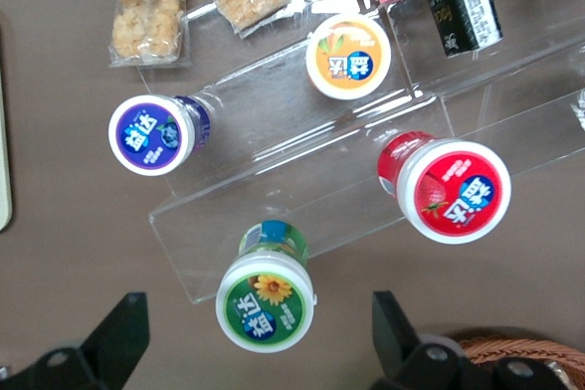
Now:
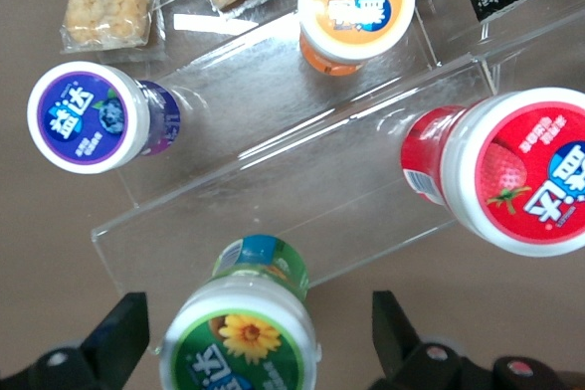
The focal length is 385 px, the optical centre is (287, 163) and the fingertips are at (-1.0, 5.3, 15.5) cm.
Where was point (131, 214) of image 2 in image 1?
[178, 203]
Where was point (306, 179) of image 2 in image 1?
[309, 179]
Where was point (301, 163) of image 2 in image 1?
[305, 169]
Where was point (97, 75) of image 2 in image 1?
[159, 106]
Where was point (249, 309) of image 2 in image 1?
[273, 272]
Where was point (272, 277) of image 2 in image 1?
[284, 251]
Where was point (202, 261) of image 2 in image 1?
[231, 237]
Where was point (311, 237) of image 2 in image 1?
[311, 221]
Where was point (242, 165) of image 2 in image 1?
[260, 169]
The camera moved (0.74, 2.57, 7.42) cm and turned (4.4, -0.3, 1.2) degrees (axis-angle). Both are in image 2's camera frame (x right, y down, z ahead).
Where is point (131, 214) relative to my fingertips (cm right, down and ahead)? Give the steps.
Match in image 1: (178, 203)
Lens distortion: small
Corrected for the turn = (178, 203) rotated by (-4.4, 0.3, -1.2) degrees = (180, 235)
Disparity in x = 180 - 131 = 49 px
Pixels from centre = 180 - 287 = -107 px
Depth = (focal length * move right - pixels from centre * move ahead) / disparity = (385 * 0.74 - (-107) * 7.42) / 49 = (284.9 - (-793.94)) / 49 = 1078.84 / 49 = 22.0 cm
Right of the camera = (x - centre x) * depth / focal length = (131 - 287) * 22.0 / 385 = -8.9 cm
Down from the camera = (y - centre y) * depth / focal length = (214 - 163) * 22.0 / 385 = 2.9 cm
From the fingertips = (right, down, depth) - fingertips = (-8.9, 2.9, 22.0) - (-1.0, 5.3, 15.5) = (-7.9, -2.4, 6.5) cm
Between the fingers? no
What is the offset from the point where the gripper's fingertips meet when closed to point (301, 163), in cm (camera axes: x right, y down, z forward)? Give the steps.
Match in image 1: (305, 169)
Lens distortion: small
Corrected for the turn = (305, 169) rotated by (-4.4, 0.3, -1.2) degrees = (308, 198)
Disparity in y = 198 - 163 = 35 px
Pixels from centre = 198 - 163 = 35 px
Depth = (focal length * move down - pixels from centre * move ahead) / disparity = (385 * 2.57 - 35 * 7.42) / 35 = (989.45 - 259.7) / 35 = 729.75 / 35 = 20.9 cm
Right of the camera = (x - centre x) * depth / focal length = (301 - 287) * 20.9 / 385 = 0.8 cm
Down from the camera = (y - centre y) * depth / focal length = (163 - 163) * 20.9 / 385 = 0.0 cm
From the fingertips = (right, down, depth) - fingertips = (0.8, 0.0, 20.9) - (-1.0, 5.3, 15.5) = (1.8, -5.3, 5.4) cm
Between the fingers? no
